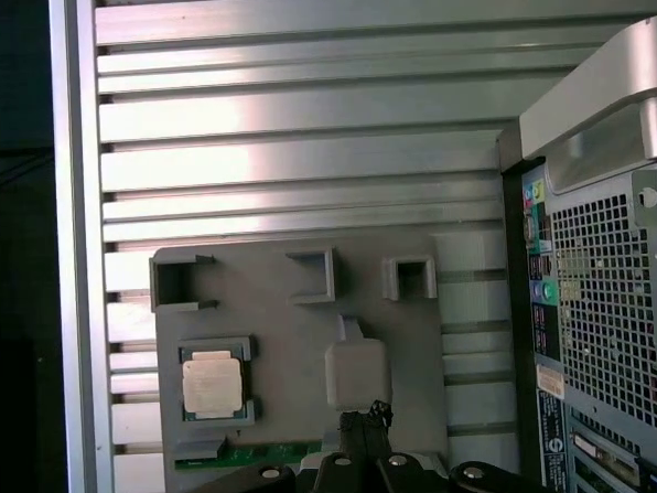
what is distance of the tray at <280, 342> to the camera
(in millimeters) Roughly is fine. Reply in plain English. Answer: 335 mm from the camera.
Distance of the spot at <73, 462> relative to the green memory stick at <249, 454>? (in millimeters) Roughly is fine. Reply in plain English. Answer: approx 147 mm
Straight-line distance, the cpu at <215, 382> to the tray at <280, 342>? (in millimeters) Roughly is fine. Reply in plain English. Answer: ~55 mm
is the green memory stick at <249, 454> more distant from the lens than the spot at <606, 388> Answer: yes
Is the spot at <73, 462> further back in the scene than the spot at <594, 483>? Answer: yes
Which of the two, the spot at <347, 458> or the spot at <561, 465>, is further from the camera? Reply in plain English. Answer: It would be the spot at <561, 465>.
